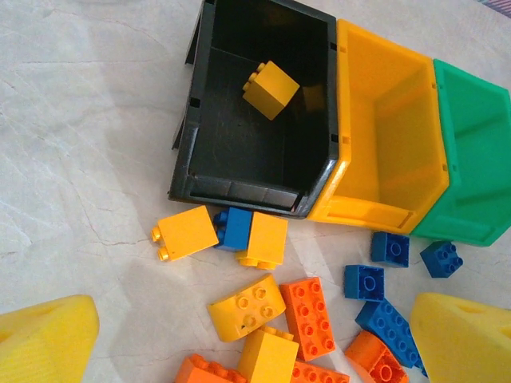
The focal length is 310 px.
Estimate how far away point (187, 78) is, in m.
0.301
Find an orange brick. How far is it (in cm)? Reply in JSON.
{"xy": [306, 306], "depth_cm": 26.4}
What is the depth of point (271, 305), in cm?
25.9
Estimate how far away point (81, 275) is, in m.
0.230
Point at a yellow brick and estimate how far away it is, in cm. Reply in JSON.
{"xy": [187, 233], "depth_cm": 23.4}
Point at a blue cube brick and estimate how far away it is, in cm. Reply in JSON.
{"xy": [364, 282], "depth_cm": 29.4}
